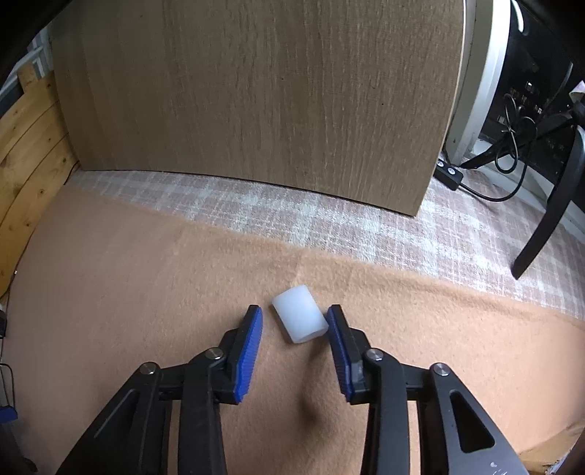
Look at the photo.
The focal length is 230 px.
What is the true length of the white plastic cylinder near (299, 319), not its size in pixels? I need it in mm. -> 29
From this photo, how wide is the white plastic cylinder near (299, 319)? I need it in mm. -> 20
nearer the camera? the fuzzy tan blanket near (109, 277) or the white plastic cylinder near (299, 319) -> white plastic cylinder
